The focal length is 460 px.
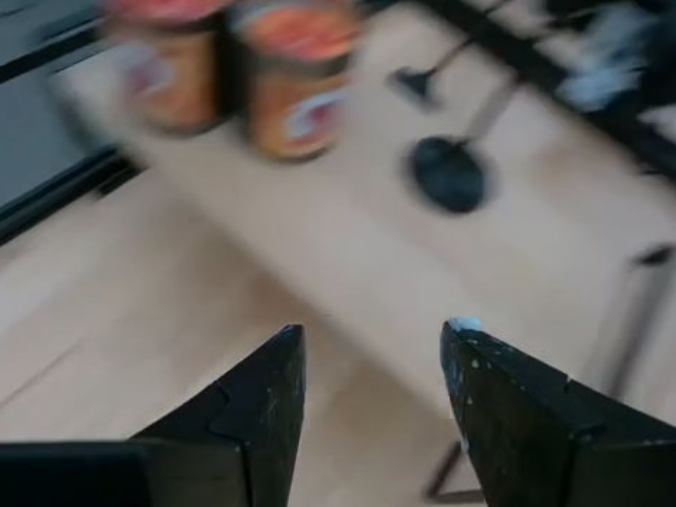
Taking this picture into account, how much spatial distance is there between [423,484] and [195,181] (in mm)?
299

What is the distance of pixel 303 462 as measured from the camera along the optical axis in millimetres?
365

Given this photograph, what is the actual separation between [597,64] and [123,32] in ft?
2.262

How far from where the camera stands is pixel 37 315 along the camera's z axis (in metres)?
0.374

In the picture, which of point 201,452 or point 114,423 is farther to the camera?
point 114,423

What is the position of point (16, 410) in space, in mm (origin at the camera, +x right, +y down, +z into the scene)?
(-243, 119, 337)

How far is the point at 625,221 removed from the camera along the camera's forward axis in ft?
1.912

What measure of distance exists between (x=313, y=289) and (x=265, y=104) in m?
0.117

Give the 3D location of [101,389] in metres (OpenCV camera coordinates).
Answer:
(-0.188, 0.108, 0.358)

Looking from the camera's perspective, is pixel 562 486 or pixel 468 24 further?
pixel 468 24

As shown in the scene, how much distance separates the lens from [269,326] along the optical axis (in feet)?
1.356

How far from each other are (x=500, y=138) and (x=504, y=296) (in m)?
0.359

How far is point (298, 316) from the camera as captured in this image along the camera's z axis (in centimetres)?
42.4

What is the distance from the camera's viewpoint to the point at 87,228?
420mm

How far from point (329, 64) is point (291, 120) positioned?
0.043 m

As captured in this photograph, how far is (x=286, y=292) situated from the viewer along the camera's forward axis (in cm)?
43.4

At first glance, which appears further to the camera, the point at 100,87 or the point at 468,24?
the point at 468,24

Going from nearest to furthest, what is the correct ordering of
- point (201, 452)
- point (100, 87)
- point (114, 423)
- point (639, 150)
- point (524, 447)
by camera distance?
point (201, 452)
point (524, 447)
point (100, 87)
point (114, 423)
point (639, 150)

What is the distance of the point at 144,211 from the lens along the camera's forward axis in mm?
442

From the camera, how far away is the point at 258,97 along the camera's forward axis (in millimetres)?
278

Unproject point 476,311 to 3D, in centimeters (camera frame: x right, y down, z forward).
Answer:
(8.9, 3.7, 29.9)

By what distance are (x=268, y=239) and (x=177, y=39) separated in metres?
0.124

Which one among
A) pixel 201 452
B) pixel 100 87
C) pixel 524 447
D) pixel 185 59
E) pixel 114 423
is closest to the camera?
pixel 201 452
